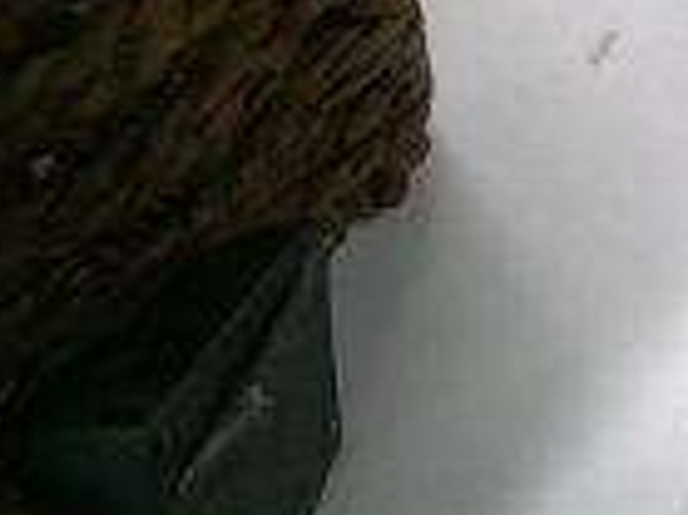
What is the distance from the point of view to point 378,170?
0.106 m

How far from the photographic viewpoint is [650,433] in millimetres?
99

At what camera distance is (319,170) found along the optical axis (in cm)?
10.1

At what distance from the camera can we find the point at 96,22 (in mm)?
74

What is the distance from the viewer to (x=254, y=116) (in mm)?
94

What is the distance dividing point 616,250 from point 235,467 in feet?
0.173

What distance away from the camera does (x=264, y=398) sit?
75 mm

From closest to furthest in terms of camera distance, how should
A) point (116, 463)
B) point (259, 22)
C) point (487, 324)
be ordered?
1. point (116, 463)
2. point (259, 22)
3. point (487, 324)

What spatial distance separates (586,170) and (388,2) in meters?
0.034

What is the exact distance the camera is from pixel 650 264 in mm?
107

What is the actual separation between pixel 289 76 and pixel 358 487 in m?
0.038

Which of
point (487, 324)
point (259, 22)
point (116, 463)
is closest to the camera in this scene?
point (116, 463)

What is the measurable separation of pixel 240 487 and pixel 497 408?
0.037m

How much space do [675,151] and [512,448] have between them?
0.037m

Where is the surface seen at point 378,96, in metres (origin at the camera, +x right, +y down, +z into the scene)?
(0.004, -0.015, 0.101)

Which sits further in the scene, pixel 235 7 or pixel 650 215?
pixel 650 215

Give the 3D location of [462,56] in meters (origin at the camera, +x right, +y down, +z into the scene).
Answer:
(0.014, -0.023, 0.122)

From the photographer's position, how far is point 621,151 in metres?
0.113

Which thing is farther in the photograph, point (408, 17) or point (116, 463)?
point (408, 17)

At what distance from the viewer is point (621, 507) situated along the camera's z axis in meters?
0.097

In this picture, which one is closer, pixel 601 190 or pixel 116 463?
pixel 116 463

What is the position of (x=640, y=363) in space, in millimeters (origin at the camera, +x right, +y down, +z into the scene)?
(29, 11, 103)

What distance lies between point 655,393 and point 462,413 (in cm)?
1.9
